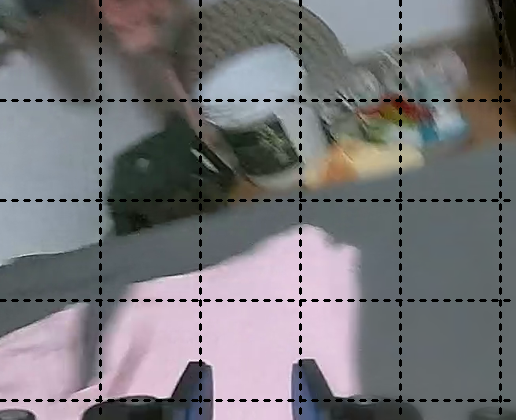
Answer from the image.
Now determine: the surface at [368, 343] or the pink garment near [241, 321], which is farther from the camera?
The pink garment near [241, 321] is further.
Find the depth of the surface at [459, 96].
The camera is 1.303 meters from the surface at [459, 96].
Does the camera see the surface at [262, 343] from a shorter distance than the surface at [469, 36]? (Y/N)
Y
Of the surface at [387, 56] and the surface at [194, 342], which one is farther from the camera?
The surface at [387, 56] is more distant.
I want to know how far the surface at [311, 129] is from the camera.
1.293 meters.
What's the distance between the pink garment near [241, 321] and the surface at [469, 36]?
Best guess: 1.307 meters.
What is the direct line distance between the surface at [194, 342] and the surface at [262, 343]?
Around 0.052 meters.
